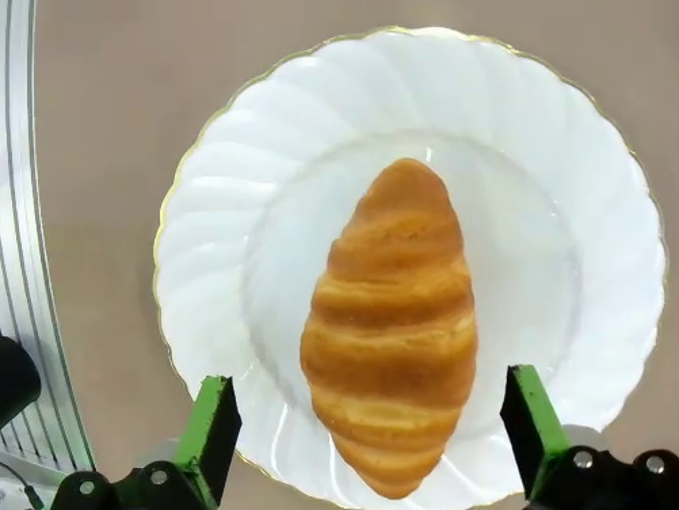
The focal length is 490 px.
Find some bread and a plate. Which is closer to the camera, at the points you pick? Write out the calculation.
Bread: at (392, 322), depth ≈ 16.4 cm
Plate: at (235, 183), depth ≈ 19.3 cm
Comparison: 16.4 < 19.3
Closer to the camera: bread
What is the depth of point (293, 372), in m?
0.217
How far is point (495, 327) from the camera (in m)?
0.201
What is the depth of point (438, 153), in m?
0.184
